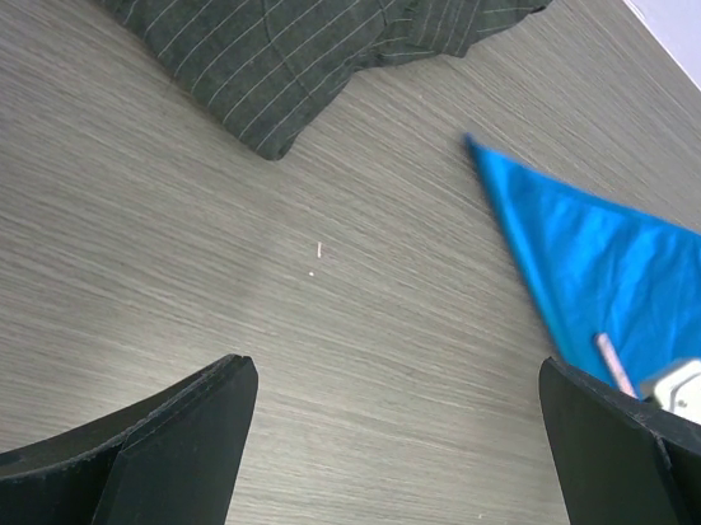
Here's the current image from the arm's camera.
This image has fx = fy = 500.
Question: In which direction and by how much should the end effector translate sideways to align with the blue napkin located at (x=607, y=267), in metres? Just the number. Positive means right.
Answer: 0.211

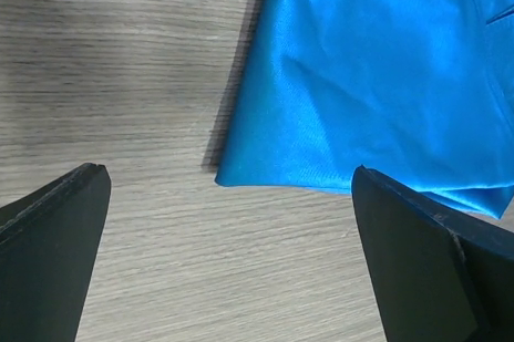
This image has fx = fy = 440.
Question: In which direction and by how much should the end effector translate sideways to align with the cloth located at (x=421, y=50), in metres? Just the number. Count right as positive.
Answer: 0.099

